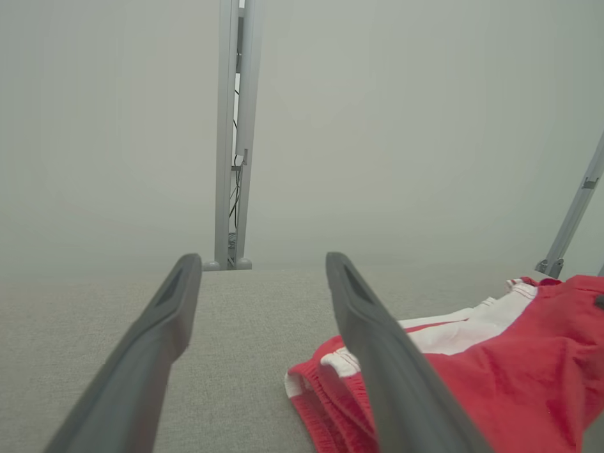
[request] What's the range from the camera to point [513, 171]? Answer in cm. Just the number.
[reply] 88.2
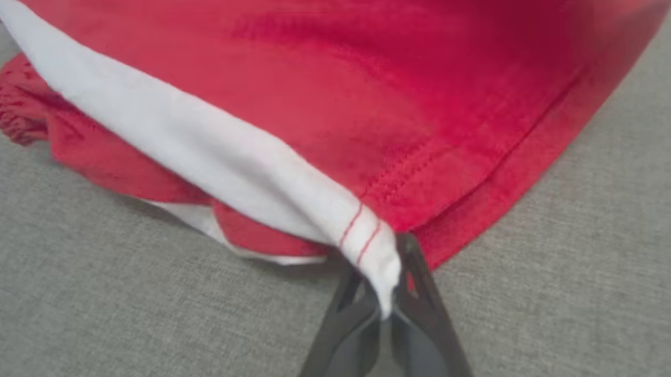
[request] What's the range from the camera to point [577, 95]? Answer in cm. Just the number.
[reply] 11.2
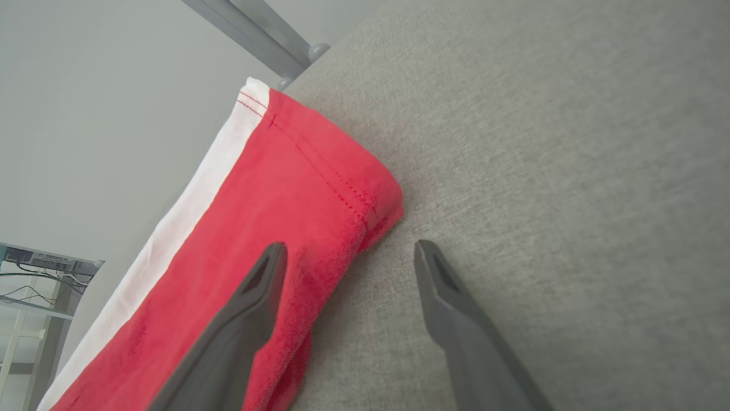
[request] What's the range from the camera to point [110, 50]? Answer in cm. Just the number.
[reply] 46.1
